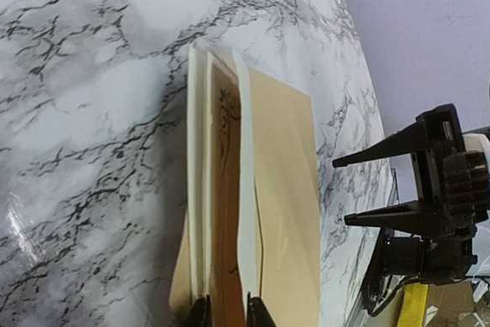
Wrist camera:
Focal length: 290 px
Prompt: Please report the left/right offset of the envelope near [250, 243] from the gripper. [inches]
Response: 0.5in right

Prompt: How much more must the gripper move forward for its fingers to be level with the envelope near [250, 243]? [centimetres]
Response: 5.4cm

